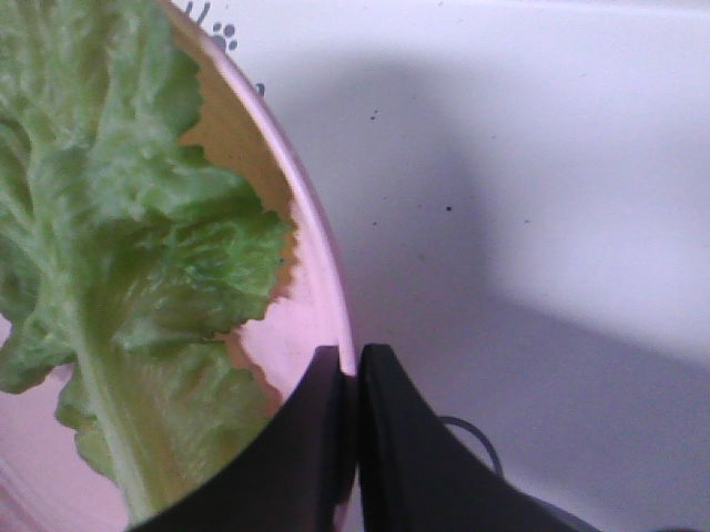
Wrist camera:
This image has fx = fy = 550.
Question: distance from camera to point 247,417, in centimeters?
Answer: 14 centimeters

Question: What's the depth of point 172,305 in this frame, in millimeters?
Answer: 137 millimeters

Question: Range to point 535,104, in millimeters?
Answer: 193 millimeters

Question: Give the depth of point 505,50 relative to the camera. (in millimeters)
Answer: 202 millimeters

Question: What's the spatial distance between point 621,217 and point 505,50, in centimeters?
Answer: 7 centimeters

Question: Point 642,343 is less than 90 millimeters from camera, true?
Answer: nope

